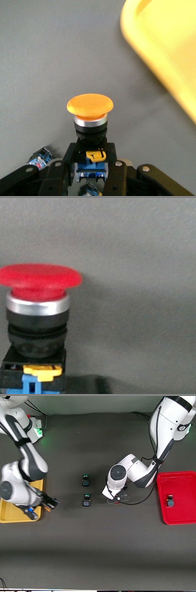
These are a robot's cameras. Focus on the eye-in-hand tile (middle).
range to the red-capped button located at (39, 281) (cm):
11.4
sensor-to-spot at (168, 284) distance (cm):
14.9
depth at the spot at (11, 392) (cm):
12.0
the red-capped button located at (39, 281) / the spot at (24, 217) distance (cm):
4.1
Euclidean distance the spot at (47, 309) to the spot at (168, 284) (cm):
6.9
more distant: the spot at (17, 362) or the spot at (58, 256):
spot at (58, 256)
